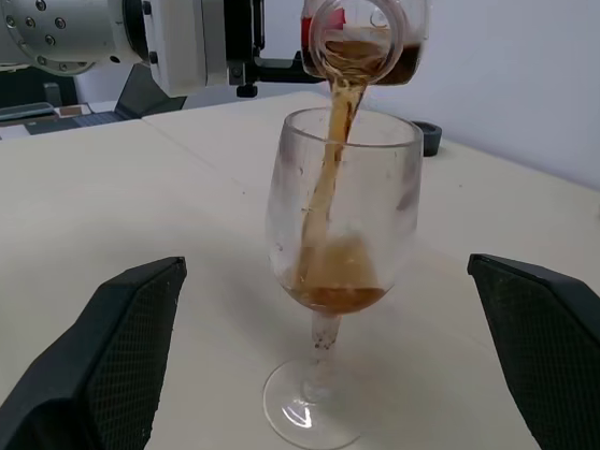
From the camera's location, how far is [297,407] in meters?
0.26

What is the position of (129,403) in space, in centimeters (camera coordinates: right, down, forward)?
(-2.8, 2.9, 6.7)

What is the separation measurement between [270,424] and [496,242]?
1.043 feet

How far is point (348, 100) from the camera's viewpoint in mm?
183

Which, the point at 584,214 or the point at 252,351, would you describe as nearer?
the point at 252,351

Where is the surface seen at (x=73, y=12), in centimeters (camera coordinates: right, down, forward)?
(-12.4, -11.6, 22.6)

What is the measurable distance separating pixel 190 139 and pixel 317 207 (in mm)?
532

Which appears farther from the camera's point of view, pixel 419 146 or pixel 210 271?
pixel 210 271

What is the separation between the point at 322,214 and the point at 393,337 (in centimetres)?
17.1

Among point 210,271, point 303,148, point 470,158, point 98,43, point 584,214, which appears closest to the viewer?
point 303,148

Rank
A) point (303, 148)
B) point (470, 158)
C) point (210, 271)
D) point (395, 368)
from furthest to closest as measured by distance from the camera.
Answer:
point (470, 158) > point (210, 271) > point (395, 368) > point (303, 148)

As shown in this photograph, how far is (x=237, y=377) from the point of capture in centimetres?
27.5

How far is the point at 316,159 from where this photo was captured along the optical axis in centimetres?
17.2

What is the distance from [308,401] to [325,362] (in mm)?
37

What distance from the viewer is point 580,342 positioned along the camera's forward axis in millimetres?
67

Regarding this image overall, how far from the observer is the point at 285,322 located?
32.2 cm

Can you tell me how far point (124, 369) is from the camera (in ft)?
0.21

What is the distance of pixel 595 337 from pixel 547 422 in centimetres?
2.0

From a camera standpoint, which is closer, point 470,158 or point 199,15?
point 199,15

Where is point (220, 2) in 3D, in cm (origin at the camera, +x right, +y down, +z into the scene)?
(-3.6, -10.2, 19.3)

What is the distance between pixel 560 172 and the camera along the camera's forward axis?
2.090ft

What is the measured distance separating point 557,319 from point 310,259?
12.8 centimetres

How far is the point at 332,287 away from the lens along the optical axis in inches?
7.72
